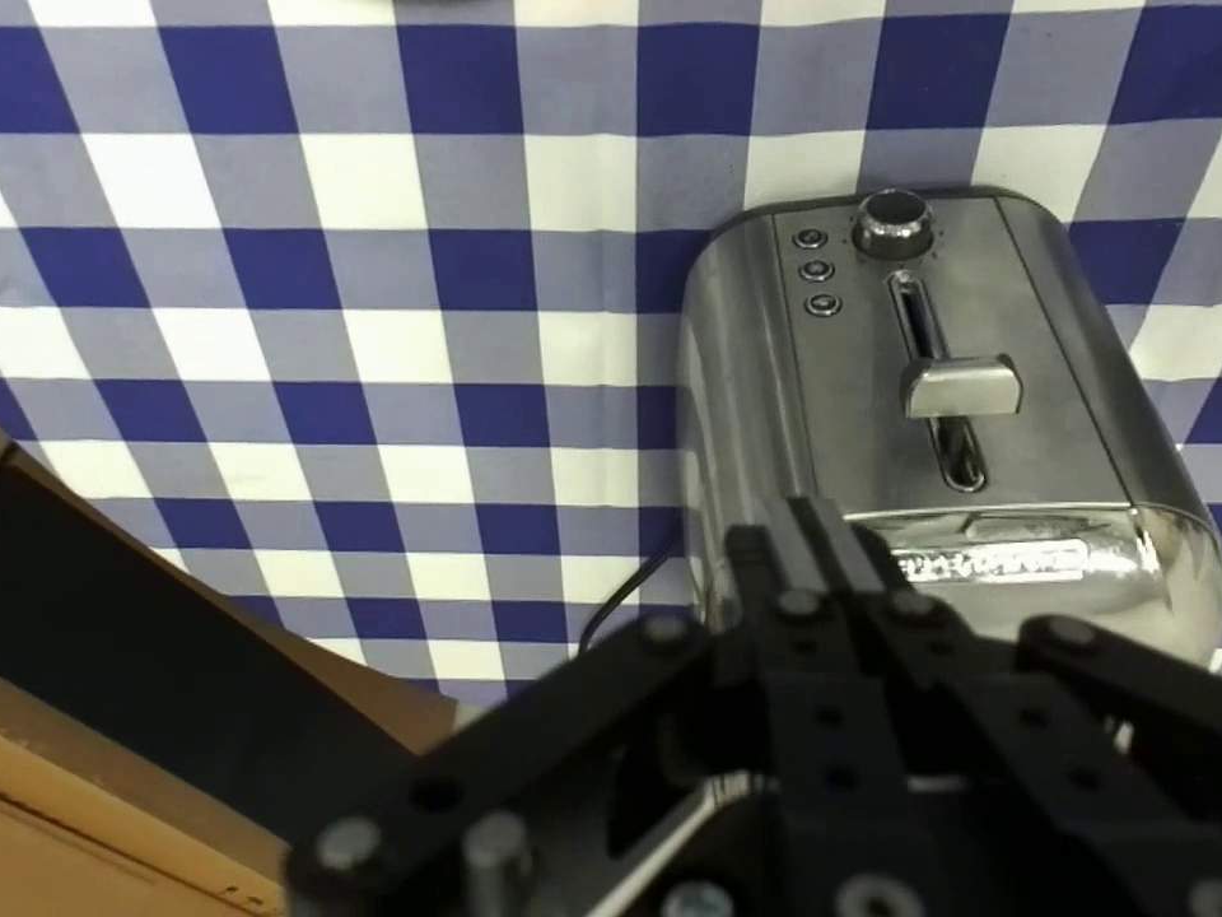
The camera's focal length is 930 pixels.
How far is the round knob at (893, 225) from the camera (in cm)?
31.4
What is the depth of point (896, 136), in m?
0.361
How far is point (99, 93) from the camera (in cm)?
36.6
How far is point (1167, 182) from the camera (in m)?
0.366
